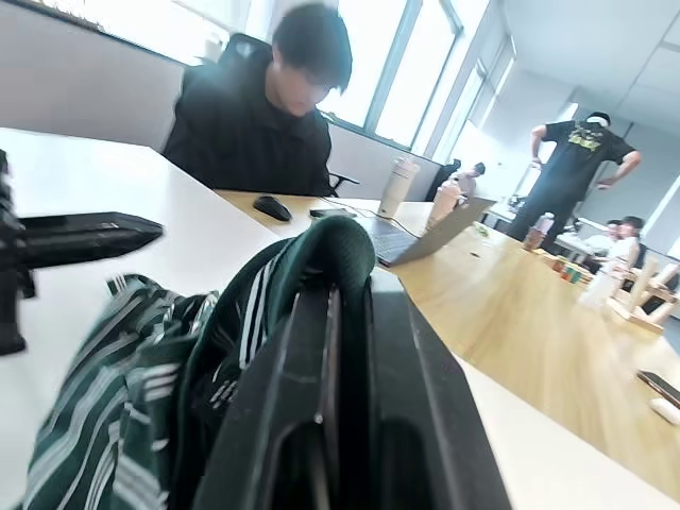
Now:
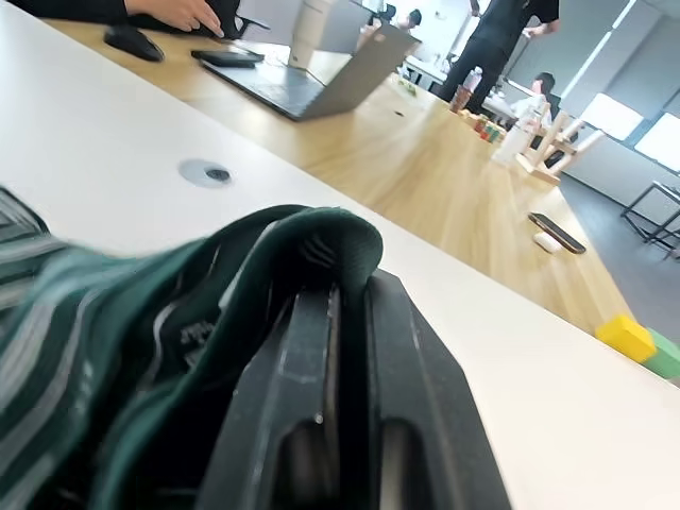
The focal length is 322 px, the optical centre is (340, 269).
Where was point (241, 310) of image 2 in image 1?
on the gripper
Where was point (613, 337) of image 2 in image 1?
out of view
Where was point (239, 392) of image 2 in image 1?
on the gripper
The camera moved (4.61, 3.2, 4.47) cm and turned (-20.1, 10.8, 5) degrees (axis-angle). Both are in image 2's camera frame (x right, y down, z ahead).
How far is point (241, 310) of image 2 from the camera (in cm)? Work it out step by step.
Match in image 1: it moves with the camera, so can't triangulate
Depth by eye ~ 7.7 cm
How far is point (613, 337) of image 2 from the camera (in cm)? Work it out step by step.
Match in image 1: out of view, so can't triangulate
Depth by eye ~ 49.1 cm
